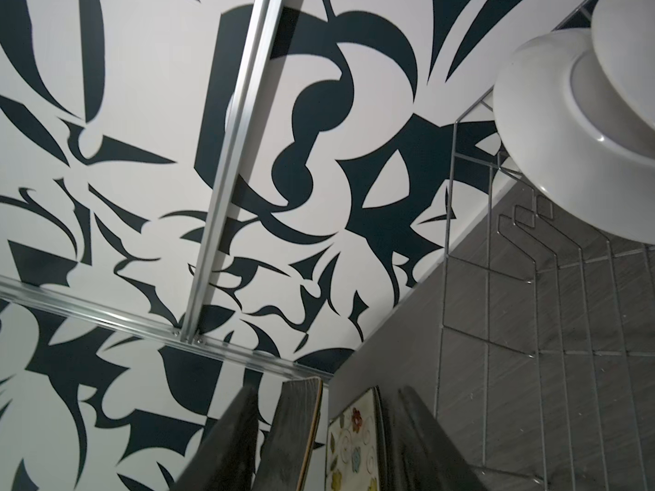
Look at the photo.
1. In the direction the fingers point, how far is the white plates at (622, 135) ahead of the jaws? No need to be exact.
148mm
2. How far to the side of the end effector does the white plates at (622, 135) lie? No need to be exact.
right by 202mm
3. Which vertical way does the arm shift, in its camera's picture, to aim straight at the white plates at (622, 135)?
up
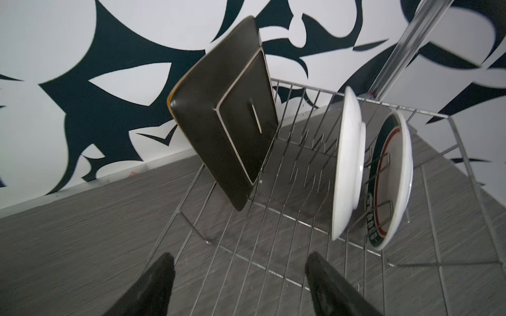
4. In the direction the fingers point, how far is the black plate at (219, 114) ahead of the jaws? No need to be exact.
124mm
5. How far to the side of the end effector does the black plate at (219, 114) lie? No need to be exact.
left by 21mm
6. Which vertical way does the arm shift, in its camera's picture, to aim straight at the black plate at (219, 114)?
up
